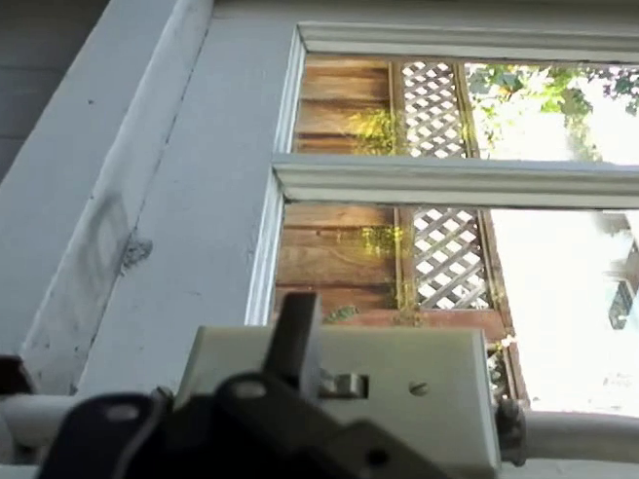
Which one is closer to the lens, the off-white rectangular switch plate at (x=396, y=365) or point (x=572, y=274), in this image?
Answer:
the off-white rectangular switch plate at (x=396, y=365)
Between point (x=270, y=281) and the off-white rectangular switch plate at (x=396, y=365), what's the distance?
Answer:
approximately 0.140 m
Can you estimate how far point (x=303, y=146) is from point (x=572, y=274)?
Answer:
approximately 0.189 m
Determine whether point (x=207, y=384) is positioned farther from the camera than point (x=117, y=378).
Answer:
no
Compute the depth of point (x=106, y=313) in camera coordinates.
Answer:
approximately 0.349 m
How far off is point (x=303, y=146) from whoever took this picture?
Answer:
approximately 0.471 m
